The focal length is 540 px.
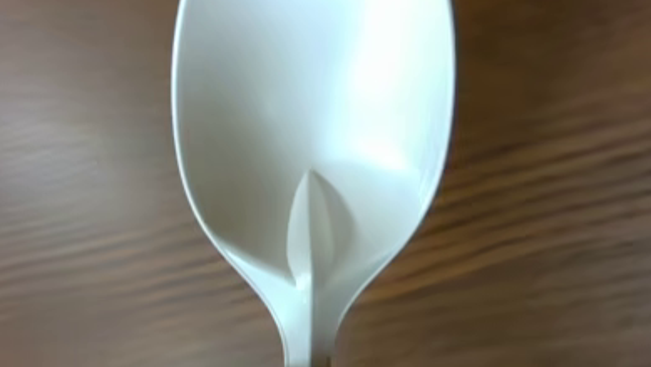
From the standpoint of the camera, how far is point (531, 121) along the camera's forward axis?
10.5 centimetres

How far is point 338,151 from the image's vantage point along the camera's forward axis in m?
0.10

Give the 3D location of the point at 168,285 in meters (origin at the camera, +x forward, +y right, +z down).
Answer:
(0.129, -0.038, 0.025)

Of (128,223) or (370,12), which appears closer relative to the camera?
(370,12)

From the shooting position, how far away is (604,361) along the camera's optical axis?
0.11 m

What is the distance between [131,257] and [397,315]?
2.53 inches

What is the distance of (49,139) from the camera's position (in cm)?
12.5

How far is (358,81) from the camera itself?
100mm

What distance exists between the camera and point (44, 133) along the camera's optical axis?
12.4 cm

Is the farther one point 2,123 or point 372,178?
point 2,123

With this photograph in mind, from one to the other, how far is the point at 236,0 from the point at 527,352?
9.3 cm

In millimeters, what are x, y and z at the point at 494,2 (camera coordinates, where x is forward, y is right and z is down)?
(101, 31, -33)

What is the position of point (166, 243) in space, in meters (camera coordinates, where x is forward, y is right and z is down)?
(0.126, -0.037, 0.014)

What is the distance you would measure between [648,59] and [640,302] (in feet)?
0.16

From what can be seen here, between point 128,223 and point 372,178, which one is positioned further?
point 128,223

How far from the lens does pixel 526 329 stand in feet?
0.38

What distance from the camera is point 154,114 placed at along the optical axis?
0.388ft

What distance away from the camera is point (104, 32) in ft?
0.38

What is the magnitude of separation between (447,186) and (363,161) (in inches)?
0.80
